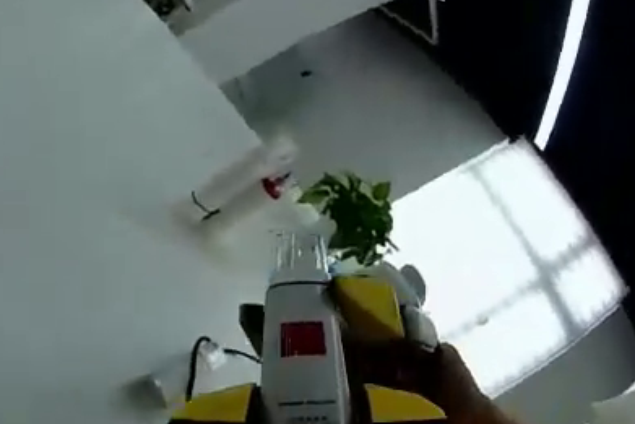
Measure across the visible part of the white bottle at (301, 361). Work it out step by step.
Real size ≈ 2.7 cm
Edge pixels: (262, 364), (345, 359)
Size in pixels = √((345 - 262)² + (364 - 359)²) = 83 px
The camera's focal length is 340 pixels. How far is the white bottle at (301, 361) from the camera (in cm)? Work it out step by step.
Distance = focal length · real size / size in pixels = 340 · 2.7 / 83 = 11.1 cm
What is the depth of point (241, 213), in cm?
49.8
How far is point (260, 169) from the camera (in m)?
0.453
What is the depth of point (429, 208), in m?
2.750
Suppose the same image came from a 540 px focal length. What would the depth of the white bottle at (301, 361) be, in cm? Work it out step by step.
Distance = focal length · real size / size in pixels = 540 · 2.7 / 83 = 17.6 cm
